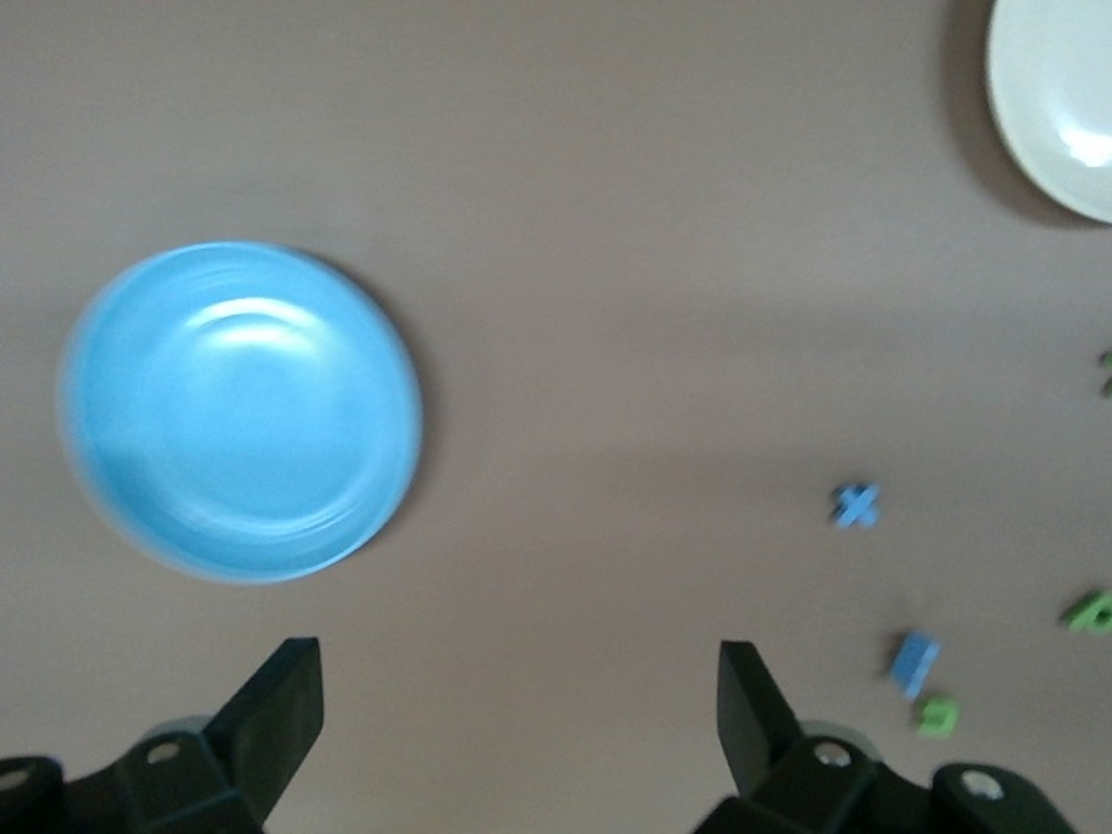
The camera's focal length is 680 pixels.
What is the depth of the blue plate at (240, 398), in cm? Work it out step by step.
Real size ≈ 19.7 cm
Edges: (240, 242), (240, 581)
Apparent size = 581 − 242 = 339 px
Depth = focal length × real size ÷ apparent size = 680 × 19.7 ÷ 339 = 39.5 cm
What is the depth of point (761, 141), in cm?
38.2
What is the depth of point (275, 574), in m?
0.401
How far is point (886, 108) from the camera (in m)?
0.381
